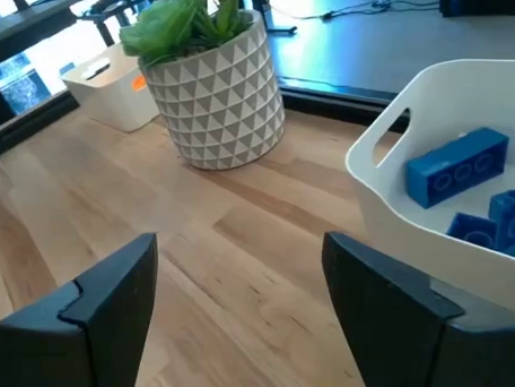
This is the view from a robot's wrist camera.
- L/R of the blue block at (459,165) w.r.t. gripper: right
- forward reach from the jaw tips to the blue block at (459,165) (centimetres): 14
